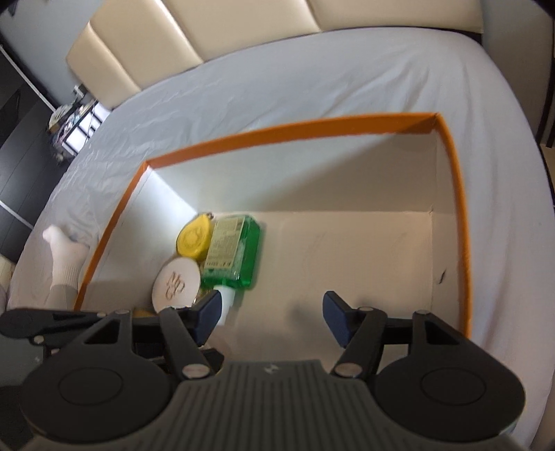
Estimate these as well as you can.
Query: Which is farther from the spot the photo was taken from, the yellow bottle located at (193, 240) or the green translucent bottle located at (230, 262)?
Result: The yellow bottle
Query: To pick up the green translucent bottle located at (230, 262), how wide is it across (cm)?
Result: 5.1 centimetres
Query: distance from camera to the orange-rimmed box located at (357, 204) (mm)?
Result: 243 millimetres
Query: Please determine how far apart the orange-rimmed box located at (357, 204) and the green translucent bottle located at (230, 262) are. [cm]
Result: 13.7 centimetres
